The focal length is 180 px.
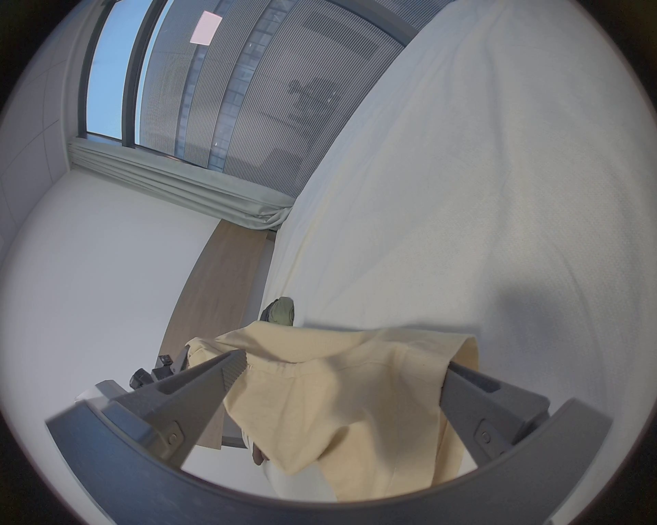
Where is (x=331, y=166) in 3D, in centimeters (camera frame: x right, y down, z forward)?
(0.7, -38.0, 66.2)

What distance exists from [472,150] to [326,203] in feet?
1.413

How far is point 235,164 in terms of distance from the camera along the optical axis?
1102mm

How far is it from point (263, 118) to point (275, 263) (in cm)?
91.8

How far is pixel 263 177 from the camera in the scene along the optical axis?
1202 millimetres

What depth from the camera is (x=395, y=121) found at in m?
0.314

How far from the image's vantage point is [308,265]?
498mm

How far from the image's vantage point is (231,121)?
87.3 centimetres

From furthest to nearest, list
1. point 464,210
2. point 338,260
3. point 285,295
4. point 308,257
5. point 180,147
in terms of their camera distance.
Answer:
point 180,147
point 285,295
point 308,257
point 338,260
point 464,210

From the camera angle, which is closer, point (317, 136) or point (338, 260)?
point (338, 260)

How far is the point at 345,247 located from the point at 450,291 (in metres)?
0.223

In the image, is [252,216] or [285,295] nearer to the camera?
[285,295]

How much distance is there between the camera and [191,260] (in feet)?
3.198

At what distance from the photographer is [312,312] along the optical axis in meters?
0.380

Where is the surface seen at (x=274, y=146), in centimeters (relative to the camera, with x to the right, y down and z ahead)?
(-37.1, -77.8, 104.0)

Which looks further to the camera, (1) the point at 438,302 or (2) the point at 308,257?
(2) the point at 308,257

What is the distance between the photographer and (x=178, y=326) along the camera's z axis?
2.441 ft

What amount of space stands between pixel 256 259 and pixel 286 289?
2.236 ft

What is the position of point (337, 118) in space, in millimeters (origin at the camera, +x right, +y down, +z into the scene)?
(49, -896, 929)

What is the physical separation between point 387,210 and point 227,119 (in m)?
1.280

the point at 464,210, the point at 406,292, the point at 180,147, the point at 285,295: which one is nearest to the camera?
the point at 464,210

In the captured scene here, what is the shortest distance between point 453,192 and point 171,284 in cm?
128.5

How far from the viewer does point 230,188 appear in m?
1.076
